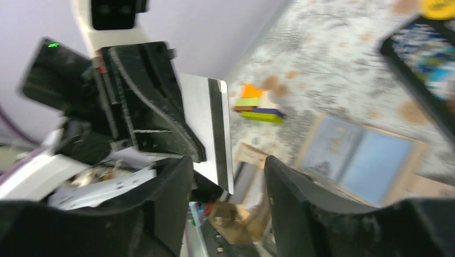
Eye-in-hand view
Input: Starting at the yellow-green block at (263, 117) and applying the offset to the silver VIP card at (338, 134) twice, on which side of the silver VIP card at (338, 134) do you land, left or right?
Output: right
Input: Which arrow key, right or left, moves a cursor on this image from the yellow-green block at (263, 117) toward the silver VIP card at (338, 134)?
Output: right
